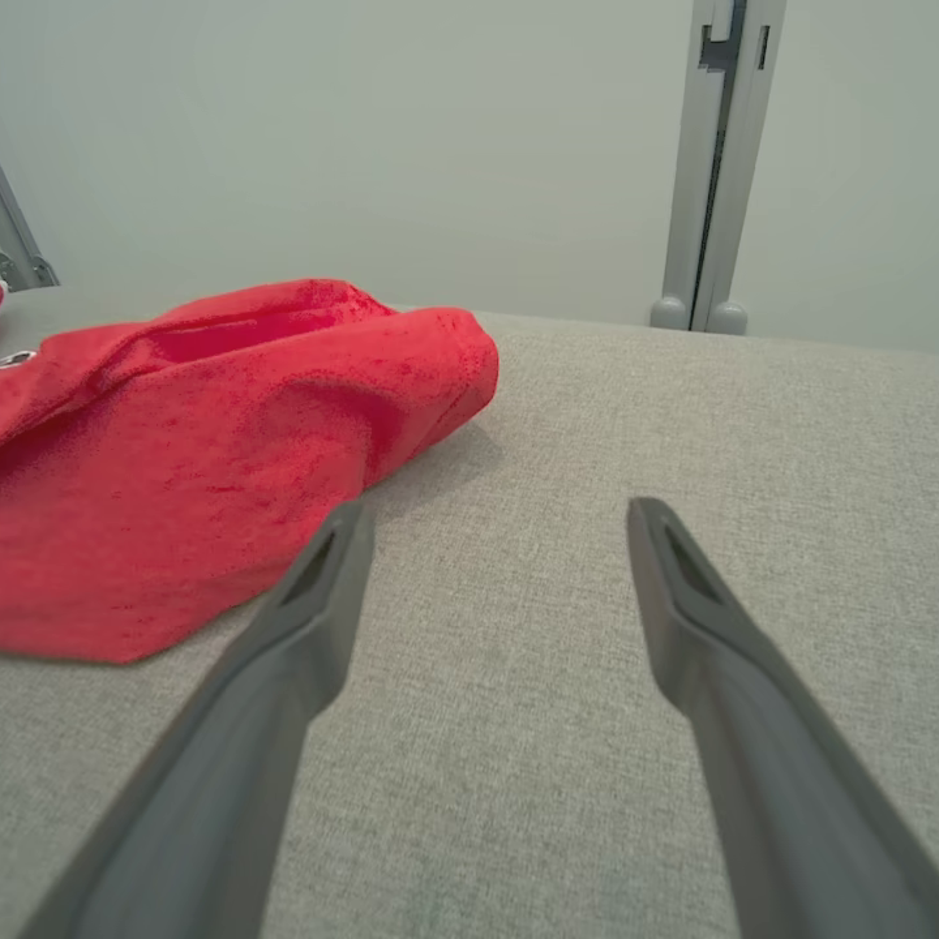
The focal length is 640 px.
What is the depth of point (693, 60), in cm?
59.9
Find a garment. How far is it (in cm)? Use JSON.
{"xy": [95, 497], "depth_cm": 21.0}
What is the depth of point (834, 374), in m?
0.36
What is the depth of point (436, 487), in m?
0.28
